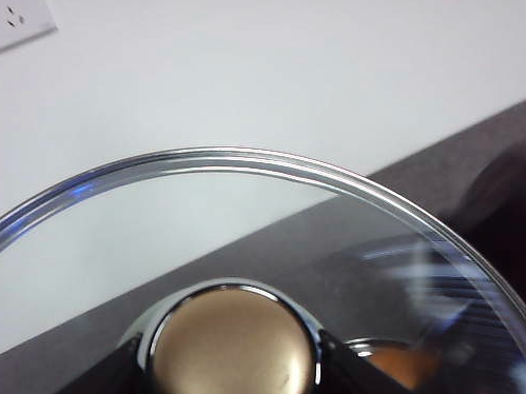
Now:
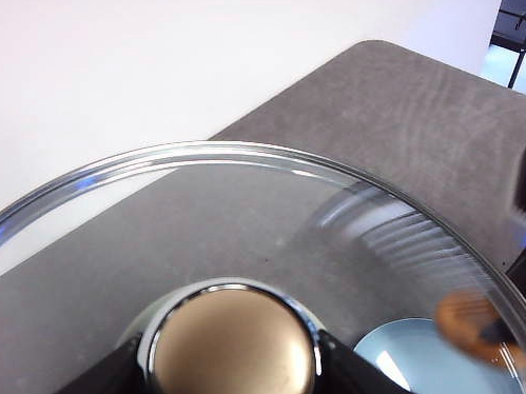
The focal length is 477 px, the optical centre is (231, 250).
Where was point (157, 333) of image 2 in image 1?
moved
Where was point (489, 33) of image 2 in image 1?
out of view
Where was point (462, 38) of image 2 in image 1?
out of view
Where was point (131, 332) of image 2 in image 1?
on the gripper
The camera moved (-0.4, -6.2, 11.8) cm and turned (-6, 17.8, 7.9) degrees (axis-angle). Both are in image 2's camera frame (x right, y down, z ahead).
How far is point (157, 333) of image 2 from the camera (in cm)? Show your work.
Same point in image 1: it moved, so can't triangulate
Depth ≈ 11.0 cm
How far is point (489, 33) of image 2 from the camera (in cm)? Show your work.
Same point in image 1: out of view, so can't triangulate
Depth ≈ 151.2 cm
